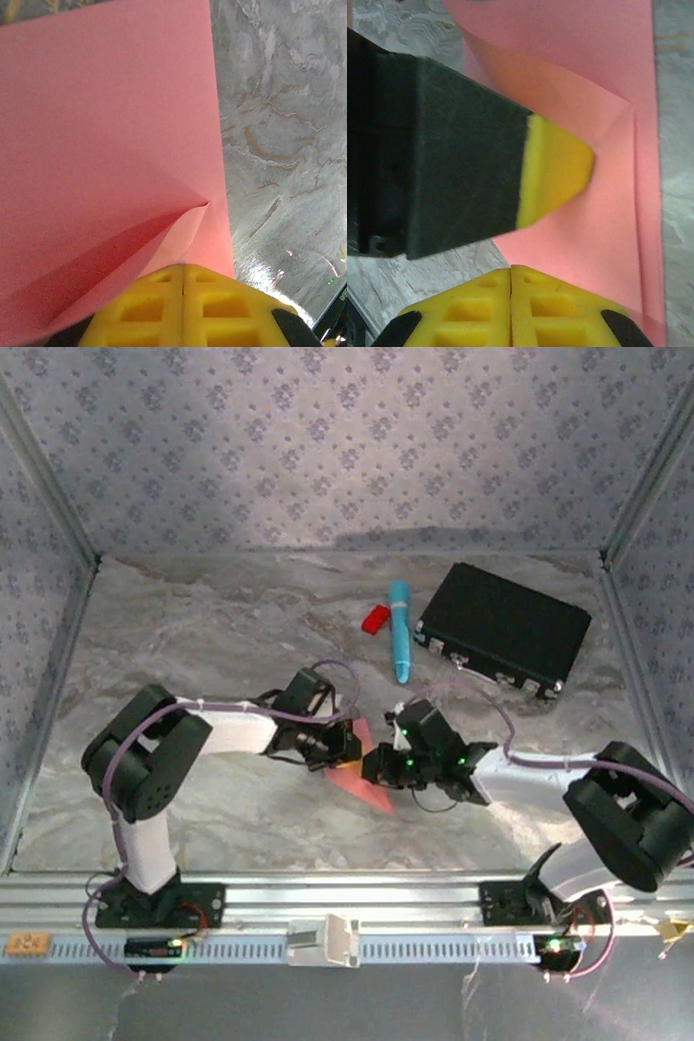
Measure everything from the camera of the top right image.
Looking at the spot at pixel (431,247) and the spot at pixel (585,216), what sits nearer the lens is the spot at pixel (431,247).
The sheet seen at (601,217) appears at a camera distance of 11.0 cm.
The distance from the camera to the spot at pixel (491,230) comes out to 8.4 cm.
